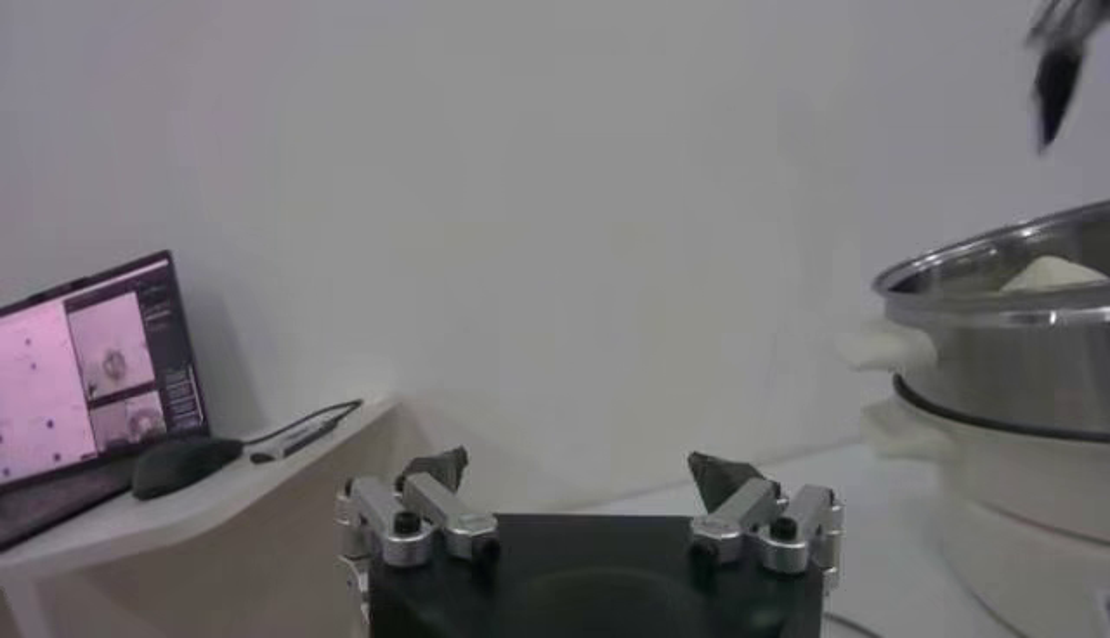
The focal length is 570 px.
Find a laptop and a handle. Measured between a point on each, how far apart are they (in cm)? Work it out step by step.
Laptop: at (97, 371), depth ≈ 73.9 cm
Handle: at (899, 436), depth ≈ 36.6 cm
Offset in the image plane ≈ 82.3 cm
Depth offset = 73.9 − 36.6 = 37.3 cm
Straight-line distance = √(offset in the image plane² + depth offset²) = √(82.3² + 37.3²) = 90.4 cm
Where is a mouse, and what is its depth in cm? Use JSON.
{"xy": [179, 462], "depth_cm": 52.4}
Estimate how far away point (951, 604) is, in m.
0.383
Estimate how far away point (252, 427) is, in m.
0.780
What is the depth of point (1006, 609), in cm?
34.1
